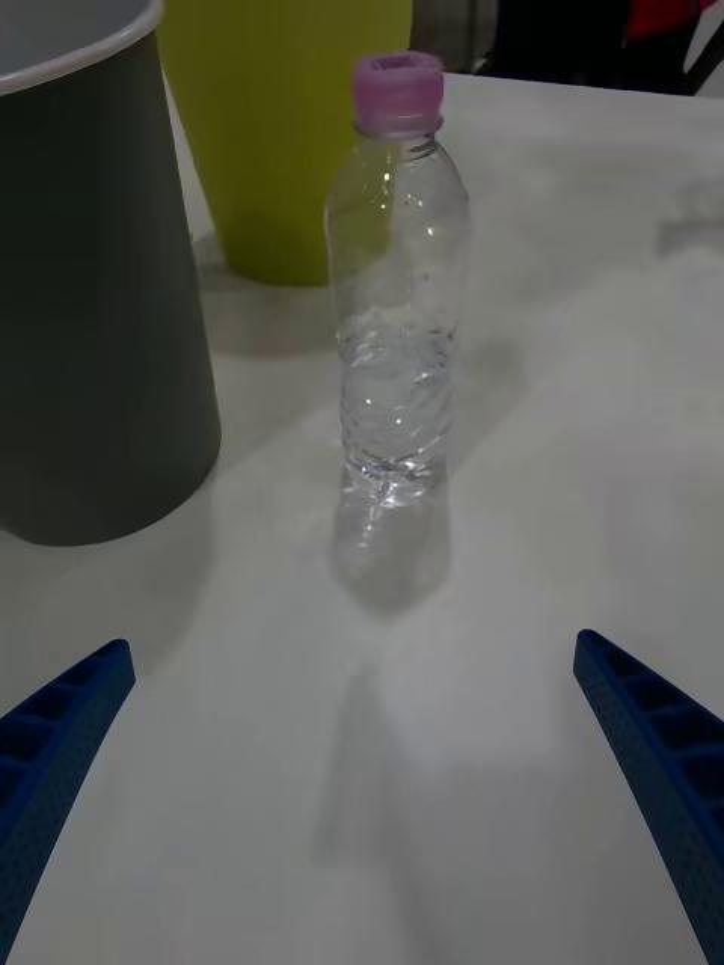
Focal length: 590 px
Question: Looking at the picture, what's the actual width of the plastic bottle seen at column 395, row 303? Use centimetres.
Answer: About 6.0 cm across.

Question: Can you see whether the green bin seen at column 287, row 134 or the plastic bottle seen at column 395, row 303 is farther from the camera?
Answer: The green bin is further.

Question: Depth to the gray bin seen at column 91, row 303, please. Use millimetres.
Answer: About 232 mm.

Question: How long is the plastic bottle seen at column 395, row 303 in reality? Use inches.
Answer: Around 8.6 in, longest side.

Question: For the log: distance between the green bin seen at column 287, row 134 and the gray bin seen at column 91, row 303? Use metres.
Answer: My estimate is 0.254 m.

